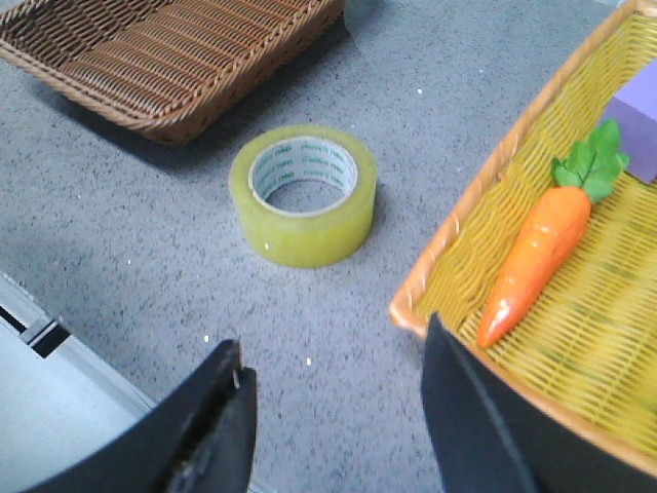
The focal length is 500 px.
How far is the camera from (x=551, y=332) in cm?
34.1

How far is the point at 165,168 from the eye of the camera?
449mm

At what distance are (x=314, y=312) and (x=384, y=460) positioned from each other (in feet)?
0.353

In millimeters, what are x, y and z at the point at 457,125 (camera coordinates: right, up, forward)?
(124, 102, 476)

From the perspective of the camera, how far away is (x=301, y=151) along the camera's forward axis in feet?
1.355

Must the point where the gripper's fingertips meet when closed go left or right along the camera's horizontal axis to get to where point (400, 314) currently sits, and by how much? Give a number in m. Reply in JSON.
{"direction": "right", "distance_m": 0.039}

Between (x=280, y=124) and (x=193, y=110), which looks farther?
(x=280, y=124)

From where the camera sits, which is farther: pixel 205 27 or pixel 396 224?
pixel 205 27

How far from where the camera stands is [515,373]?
1.065ft

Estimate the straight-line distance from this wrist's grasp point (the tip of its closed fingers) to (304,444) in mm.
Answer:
216

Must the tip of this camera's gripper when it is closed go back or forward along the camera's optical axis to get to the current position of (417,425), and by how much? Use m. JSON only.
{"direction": "forward", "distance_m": 0.198}

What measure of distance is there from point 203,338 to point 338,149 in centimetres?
17.4

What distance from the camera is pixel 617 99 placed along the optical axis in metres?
0.380

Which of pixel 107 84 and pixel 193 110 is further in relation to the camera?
pixel 107 84

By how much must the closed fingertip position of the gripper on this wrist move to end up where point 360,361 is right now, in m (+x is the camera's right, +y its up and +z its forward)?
(0.021, -0.053, 0.224)

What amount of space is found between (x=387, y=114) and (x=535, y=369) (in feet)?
0.884

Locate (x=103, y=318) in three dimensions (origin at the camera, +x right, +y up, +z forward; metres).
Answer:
(-0.158, -0.060, 0.363)

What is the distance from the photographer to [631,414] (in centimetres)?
30.8

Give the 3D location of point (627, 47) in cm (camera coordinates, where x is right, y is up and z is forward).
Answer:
(26.4, 16.3, 44.5)

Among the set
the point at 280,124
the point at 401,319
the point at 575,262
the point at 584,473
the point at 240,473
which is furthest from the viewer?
the point at 280,124

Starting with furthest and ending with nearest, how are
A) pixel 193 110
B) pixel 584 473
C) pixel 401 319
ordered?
pixel 193 110 → pixel 401 319 → pixel 584 473

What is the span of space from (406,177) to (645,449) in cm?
25.4

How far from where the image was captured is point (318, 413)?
1.050ft

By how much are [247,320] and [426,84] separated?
0.306m

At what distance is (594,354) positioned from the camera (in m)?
0.331

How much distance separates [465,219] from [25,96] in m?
0.451

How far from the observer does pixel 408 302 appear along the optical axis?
29.0 centimetres
